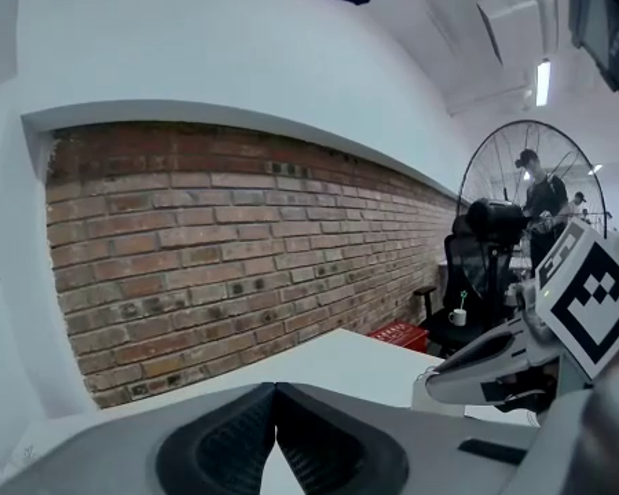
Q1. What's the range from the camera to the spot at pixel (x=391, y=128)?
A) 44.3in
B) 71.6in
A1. A

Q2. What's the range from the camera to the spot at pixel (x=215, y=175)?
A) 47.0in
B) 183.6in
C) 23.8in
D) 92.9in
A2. C

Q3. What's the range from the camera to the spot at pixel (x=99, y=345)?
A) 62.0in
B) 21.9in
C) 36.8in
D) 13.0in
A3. D

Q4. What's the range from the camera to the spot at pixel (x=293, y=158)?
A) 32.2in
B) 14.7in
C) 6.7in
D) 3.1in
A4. A

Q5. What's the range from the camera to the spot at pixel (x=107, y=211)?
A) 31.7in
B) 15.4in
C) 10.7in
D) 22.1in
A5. B

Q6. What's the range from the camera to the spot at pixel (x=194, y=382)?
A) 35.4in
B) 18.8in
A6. B

